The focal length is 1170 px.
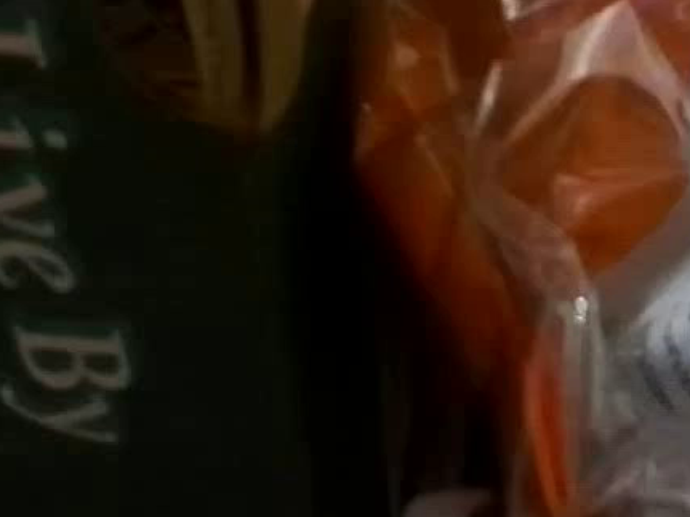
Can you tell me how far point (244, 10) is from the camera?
13.7cm

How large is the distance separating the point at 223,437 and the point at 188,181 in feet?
0.163

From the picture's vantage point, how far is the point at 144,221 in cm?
16.4

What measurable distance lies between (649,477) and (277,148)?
0.204 feet

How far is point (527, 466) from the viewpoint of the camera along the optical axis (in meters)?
0.128

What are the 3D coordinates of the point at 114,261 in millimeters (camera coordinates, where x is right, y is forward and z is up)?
(-33, 168, -1)

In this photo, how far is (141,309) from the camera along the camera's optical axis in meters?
0.174

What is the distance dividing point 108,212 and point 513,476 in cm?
6.9

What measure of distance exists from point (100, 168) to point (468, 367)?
58 millimetres

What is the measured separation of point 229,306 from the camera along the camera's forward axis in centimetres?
17.2

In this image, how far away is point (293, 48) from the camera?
0.462 feet

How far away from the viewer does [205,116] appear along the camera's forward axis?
14.8 centimetres

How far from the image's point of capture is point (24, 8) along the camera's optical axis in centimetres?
14.5

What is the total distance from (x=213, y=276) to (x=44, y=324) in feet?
0.095

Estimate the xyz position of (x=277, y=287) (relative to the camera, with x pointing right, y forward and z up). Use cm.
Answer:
(-1.0, 16.9, -0.4)

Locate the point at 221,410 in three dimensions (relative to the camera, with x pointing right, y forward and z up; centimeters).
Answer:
(-2.0, 18.5, -2.4)

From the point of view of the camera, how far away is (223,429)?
18.7 centimetres
